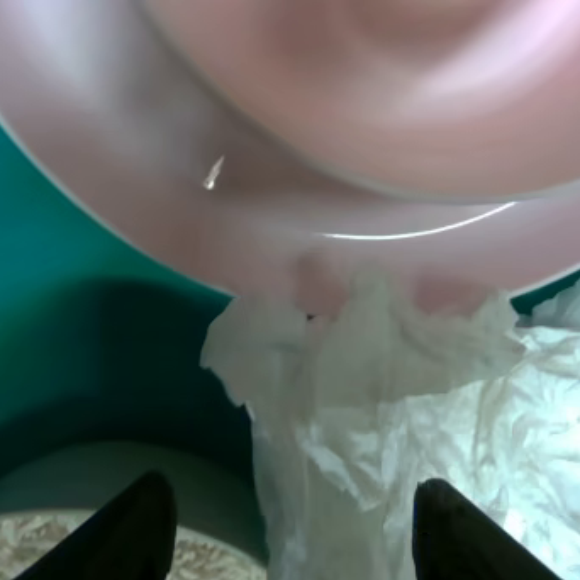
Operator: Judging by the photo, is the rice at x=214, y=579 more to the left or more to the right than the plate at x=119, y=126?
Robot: right
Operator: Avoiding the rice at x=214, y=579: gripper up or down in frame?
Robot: up
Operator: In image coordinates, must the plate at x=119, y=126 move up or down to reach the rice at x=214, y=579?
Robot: down
